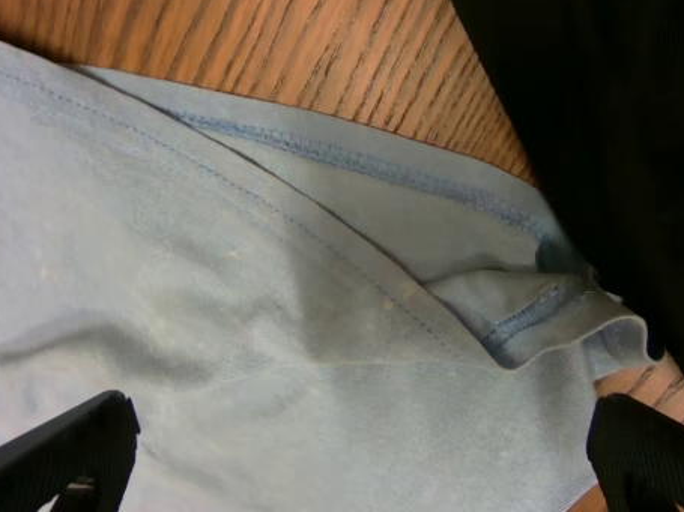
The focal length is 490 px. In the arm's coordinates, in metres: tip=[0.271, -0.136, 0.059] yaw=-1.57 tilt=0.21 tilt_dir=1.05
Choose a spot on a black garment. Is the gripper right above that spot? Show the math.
Black garment: at (669, 74)
Where the gripper would land: (399, 289)
Offset right in the image ≈ 0.067 m
Offset up in the image ≈ 0.065 m
Image right, in the arm's axes = (cos(yaw), sin(yaw)) = (cos(-1.57), sin(-1.57)) = (0.001, -1.000)
Image up, in the arm's axes = (-sin(yaw), cos(yaw)) = (1.000, 0.001)
Move = offset right · image right + offset up · image up = 0.067 · (0.001, -1.000) + 0.065 · (1.000, 0.001) = (0.065, -0.067) m
Target = tip + move = (0.271, -0.136) + (0.065, -0.067) = (0.336, -0.203) m
Distance to move = √(0.065² + (-0.067)²) = 0.093 m
Lined up (within 0.02 m)? 0.093 ≥ 0.02, so no
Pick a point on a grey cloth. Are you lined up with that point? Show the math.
Grey cloth: at (205, 249)
Where the gripper would land: (399, 289)
Offset right in the image ≈ -0.069 m
Offset up in the image ≈ 0.007 m
Image right, in the arm's axes = (cos(yaw), sin(yaw)) = (cos(-1.57), sin(-1.57)) = (0.001, -1.000)
Image up, in the arm's axes = (-sin(yaw), cos(yaw)) = (1.000, 0.001)
Move = offset right · image right + offset up · image up = -0.069 · (0.001, -1.000) + 0.007 · (1.000, 0.001) = (0.007, 0.069) m
Target = tip + move = (0.271, -0.136) + (0.007, 0.069) = (0.278, -0.067) m
Distance to move = √(0.007² + 0.069²) = 0.069 m
Lined up (within 0.02 m)? 0.069 ≥ 0.02, so no
